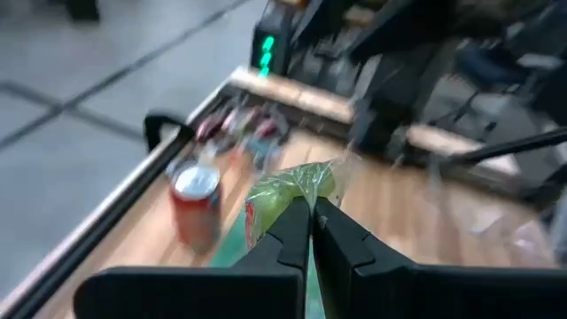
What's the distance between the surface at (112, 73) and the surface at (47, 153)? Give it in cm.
About 93.9 cm apart.

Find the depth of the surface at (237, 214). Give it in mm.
I'd say 475 mm.

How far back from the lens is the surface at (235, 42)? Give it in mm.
3036 mm or so.

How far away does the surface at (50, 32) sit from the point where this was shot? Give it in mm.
Around 2502 mm.

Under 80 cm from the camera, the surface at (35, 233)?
No

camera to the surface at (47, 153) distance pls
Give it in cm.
About 155.3 cm from the camera.

